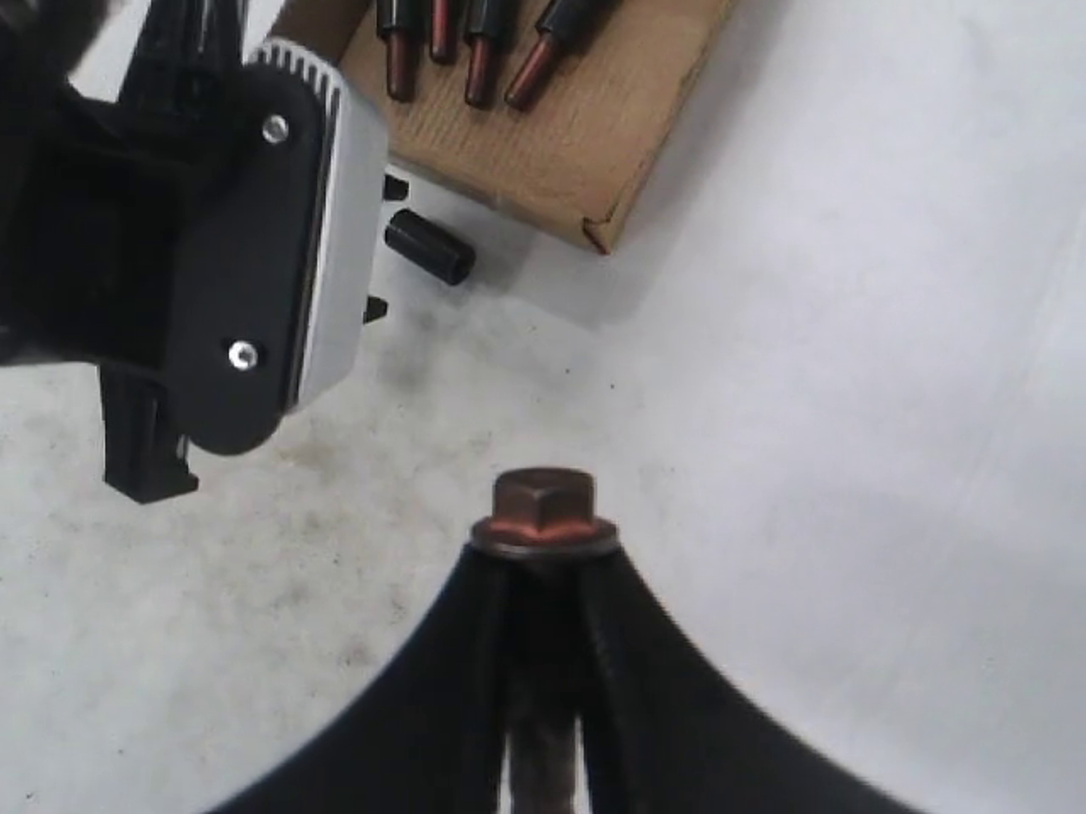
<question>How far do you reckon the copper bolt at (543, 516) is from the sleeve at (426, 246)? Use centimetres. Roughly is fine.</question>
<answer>Approximately 23 cm</answer>
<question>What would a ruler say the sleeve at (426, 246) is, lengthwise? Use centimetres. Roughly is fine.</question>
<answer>Approximately 4 cm</answer>
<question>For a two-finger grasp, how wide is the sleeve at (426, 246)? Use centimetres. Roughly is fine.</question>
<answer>Approximately 2 cm</answer>
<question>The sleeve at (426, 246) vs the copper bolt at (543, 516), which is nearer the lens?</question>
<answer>The copper bolt</answer>
